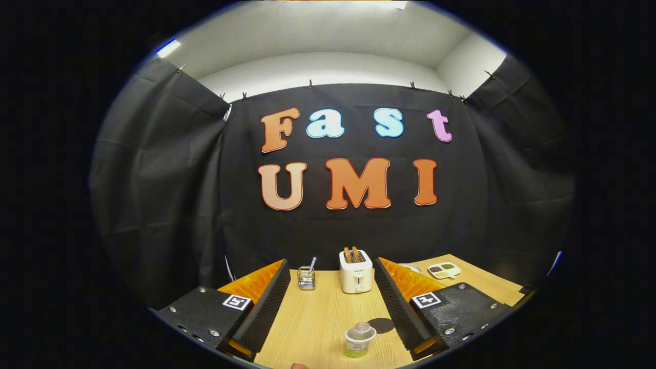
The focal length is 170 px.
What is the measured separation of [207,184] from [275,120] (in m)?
0.576

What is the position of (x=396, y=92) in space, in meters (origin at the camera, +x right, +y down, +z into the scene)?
(0.419, -0.743, 0.861)

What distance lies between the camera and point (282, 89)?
0.922m

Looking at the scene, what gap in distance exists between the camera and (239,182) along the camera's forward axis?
2.728 feet

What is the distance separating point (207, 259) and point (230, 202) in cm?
40.8

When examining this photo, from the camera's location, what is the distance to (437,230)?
802 mm

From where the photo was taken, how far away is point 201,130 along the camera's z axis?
69.6 centimetres

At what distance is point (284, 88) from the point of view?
0.925 metres

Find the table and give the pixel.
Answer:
(318, 318)

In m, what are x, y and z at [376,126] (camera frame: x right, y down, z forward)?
(0.239, -0.409, 0.839)

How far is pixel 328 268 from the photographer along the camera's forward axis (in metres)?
0.789

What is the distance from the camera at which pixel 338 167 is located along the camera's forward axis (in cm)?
82.0

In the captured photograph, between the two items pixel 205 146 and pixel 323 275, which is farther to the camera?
pixel 205 146

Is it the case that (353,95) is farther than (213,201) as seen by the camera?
Yes

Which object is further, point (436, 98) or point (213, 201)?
point (436, 98)

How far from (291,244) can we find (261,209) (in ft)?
0.845

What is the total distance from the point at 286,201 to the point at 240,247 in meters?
0.431

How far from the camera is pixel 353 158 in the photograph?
82.8 centimetres
